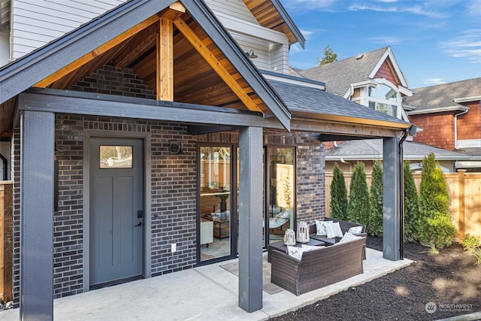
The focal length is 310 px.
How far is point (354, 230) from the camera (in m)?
6.402
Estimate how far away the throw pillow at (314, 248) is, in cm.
500.2
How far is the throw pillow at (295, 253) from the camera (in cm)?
484.8
